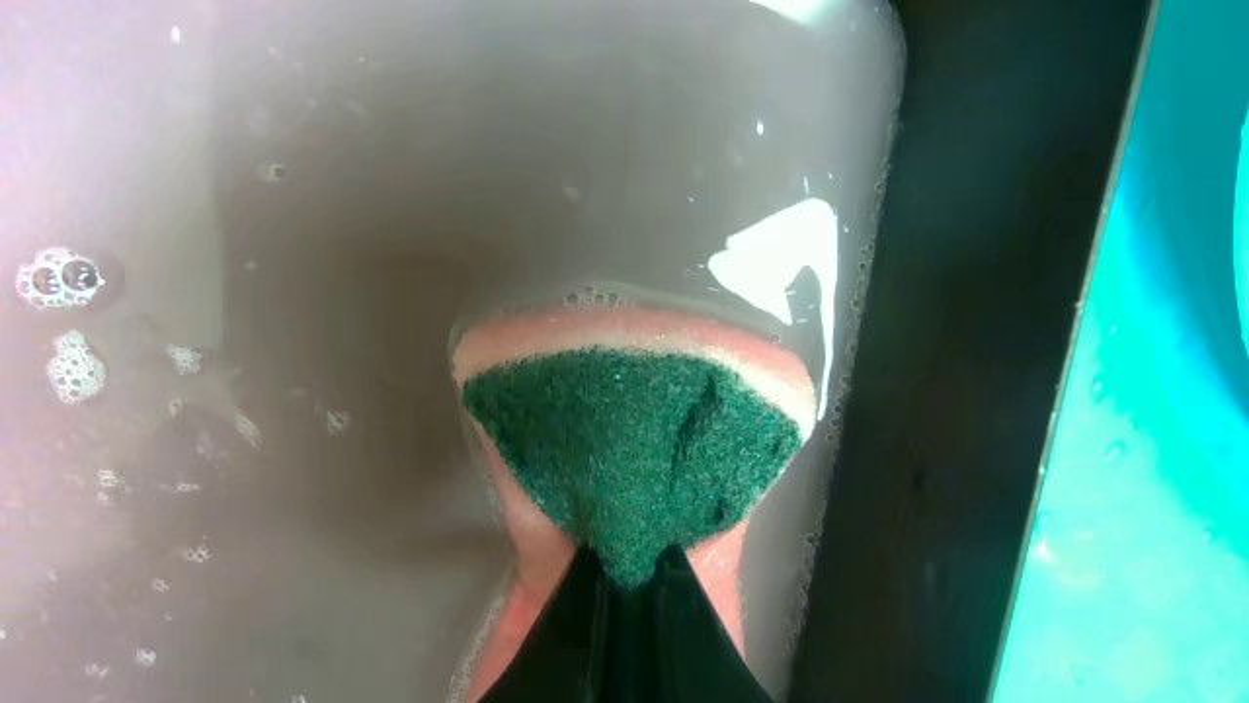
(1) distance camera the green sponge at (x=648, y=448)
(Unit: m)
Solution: In this image, the depth of the green sponge at (x=648, y=448) is roughly 0.091 m.
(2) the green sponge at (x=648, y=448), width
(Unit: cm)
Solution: For the green sponge at (x=648, y=448), the width is 3.8 cm.
